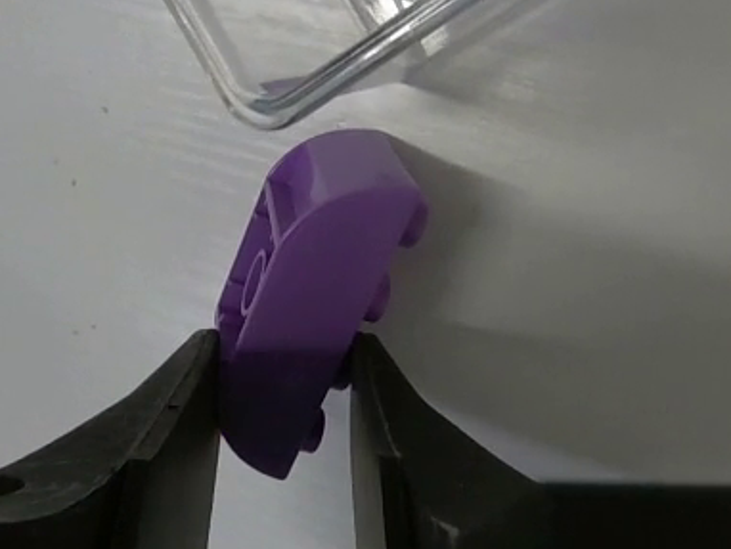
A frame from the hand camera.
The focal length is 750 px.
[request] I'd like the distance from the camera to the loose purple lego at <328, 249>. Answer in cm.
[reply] That's 12.5 centimeters.
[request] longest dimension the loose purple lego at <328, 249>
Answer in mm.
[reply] around 65 millimeters
